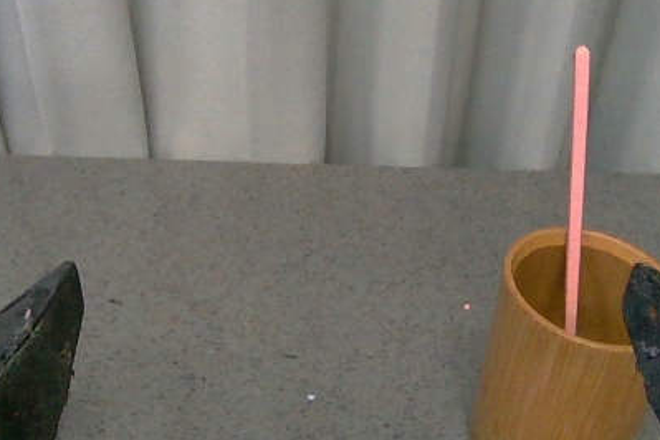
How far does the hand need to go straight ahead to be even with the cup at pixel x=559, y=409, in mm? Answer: 123 millimeters
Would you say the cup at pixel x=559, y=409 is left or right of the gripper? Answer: Right
